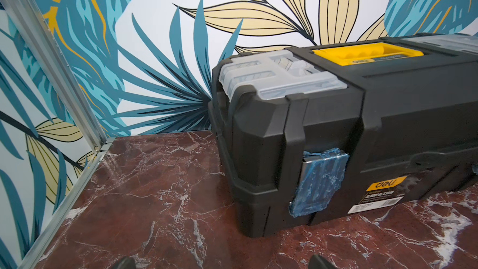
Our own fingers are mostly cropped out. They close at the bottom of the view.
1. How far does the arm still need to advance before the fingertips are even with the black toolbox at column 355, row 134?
About 90mm, forward only.
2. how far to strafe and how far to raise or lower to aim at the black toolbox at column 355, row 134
Shift it 118mm right and 35mm up.
